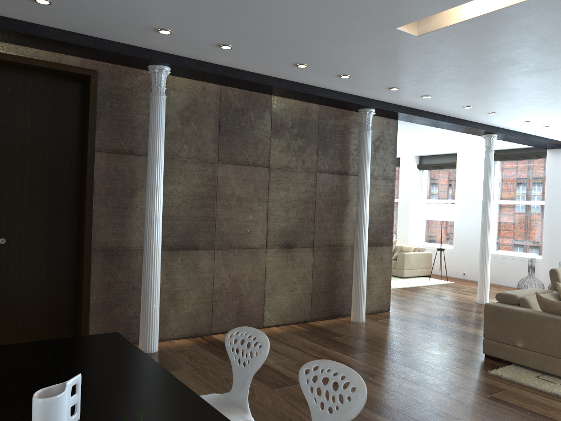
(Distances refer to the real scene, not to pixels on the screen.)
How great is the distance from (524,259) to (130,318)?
8362 millimetres

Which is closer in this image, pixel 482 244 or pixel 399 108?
pixel 399 108

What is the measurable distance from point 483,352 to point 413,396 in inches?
61.5

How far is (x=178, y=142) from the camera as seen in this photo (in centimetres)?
534

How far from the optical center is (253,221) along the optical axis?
593 centimetres

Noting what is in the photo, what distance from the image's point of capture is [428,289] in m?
9.68

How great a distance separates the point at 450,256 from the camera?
11.6m

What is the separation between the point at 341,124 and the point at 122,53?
317cm

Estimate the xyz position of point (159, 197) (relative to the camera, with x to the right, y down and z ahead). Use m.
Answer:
(-1.23, -0.13, 4.92)

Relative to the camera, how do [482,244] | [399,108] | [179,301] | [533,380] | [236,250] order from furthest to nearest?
[482,244]
[399,108]
[236,250]
[179,301]
[533,380]

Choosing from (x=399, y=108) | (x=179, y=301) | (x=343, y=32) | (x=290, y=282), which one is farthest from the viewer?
(x=399, y=108)

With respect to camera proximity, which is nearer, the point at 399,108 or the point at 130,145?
the point at 130,145

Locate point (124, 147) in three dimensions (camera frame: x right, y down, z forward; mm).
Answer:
(-1611, -646, 5004)

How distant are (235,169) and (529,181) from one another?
7.56 meters

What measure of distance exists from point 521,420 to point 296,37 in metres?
3.54

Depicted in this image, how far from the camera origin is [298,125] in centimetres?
628

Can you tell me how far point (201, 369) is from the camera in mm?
4473

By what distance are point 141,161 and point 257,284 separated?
6.70 feet

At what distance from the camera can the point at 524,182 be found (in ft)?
34.7

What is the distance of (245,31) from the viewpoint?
4.11m

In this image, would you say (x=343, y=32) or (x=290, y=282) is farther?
(x=290, y=282)

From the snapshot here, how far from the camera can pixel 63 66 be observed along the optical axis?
465 centimetres

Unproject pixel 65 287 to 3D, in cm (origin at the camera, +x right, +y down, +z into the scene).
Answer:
(-219, 78, 494)
